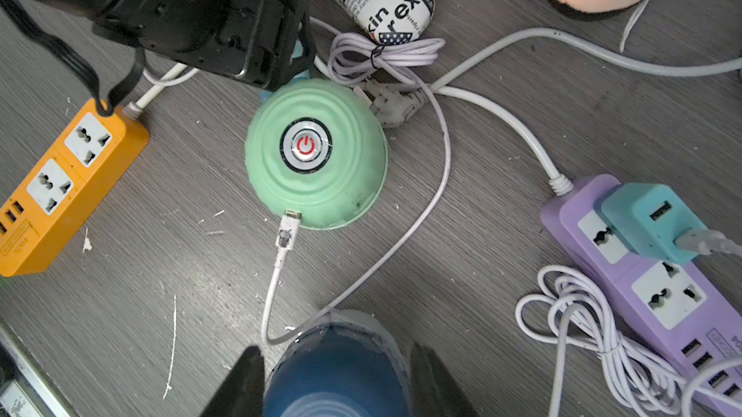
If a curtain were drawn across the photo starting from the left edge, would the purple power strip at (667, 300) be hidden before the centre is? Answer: No
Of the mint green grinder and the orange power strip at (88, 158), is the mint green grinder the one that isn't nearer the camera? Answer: No
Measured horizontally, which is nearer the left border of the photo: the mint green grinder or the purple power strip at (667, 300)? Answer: The mint green grinder
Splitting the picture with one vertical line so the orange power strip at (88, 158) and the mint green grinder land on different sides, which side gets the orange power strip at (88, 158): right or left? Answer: Left
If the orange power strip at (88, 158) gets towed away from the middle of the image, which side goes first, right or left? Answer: Left
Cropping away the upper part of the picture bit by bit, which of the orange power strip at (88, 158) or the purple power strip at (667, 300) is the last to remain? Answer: The purple power strip
